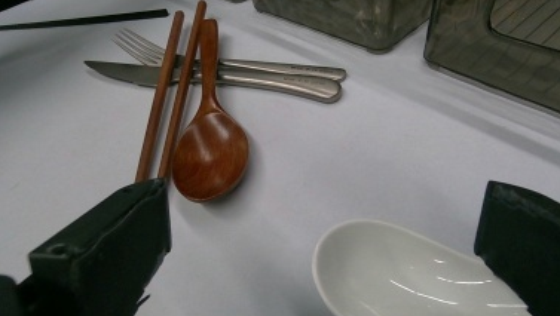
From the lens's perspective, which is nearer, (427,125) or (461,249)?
(461,249)

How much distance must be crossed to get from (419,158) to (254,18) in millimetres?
207

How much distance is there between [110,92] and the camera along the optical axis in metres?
0.260

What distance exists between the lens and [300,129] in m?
0.188

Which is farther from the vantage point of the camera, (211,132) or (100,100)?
(100,100)

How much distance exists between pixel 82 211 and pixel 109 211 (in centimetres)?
13.7

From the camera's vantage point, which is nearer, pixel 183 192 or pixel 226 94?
pixel 183 192

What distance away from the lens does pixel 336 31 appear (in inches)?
9.36

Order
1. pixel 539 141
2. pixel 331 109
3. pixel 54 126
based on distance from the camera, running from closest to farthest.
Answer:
pixel 539 141, pixel 331 109, pixel 54 126

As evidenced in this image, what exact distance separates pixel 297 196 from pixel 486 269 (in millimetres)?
83

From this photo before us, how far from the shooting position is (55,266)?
0.053m

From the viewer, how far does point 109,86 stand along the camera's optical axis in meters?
0.267

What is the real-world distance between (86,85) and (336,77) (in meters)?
0.210

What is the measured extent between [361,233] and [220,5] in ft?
0.958

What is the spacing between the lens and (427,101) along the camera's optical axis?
183 millimetres

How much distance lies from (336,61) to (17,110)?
26.3cm

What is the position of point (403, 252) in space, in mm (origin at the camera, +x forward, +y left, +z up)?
(120, -47, -36)

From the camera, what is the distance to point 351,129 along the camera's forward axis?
180mm

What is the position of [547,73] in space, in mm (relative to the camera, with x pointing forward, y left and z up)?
(149, -127, 40)

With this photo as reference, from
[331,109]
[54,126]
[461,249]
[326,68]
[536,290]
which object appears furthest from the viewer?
[54,126]

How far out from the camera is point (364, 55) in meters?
0.222

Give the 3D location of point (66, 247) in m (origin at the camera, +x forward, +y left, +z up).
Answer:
(0.055, 0.036, -0.015)

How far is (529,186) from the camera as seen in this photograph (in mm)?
136
